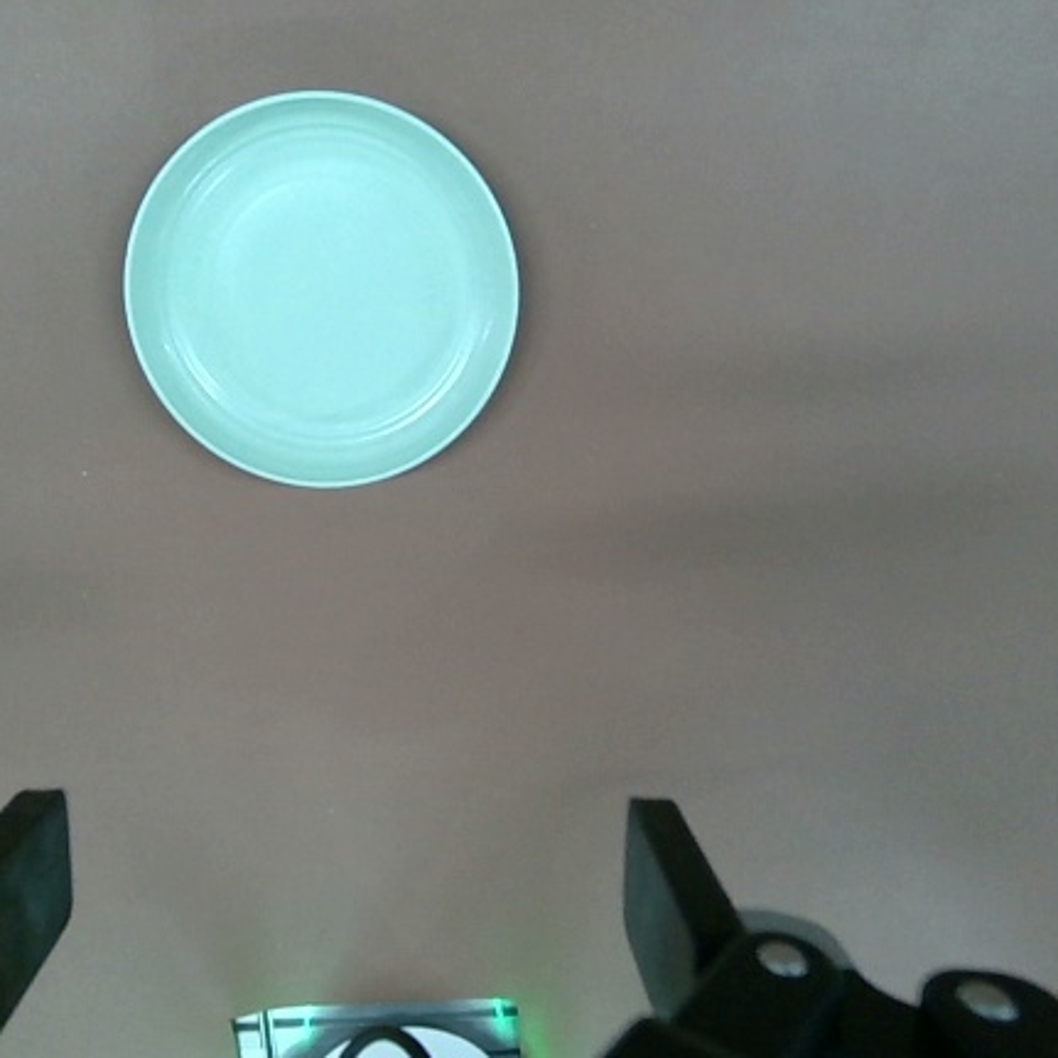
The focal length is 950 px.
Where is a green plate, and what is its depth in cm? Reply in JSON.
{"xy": [322, 288], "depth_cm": 49.8}
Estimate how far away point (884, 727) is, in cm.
59.3
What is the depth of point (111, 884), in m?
0.620
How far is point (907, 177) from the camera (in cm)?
49.0
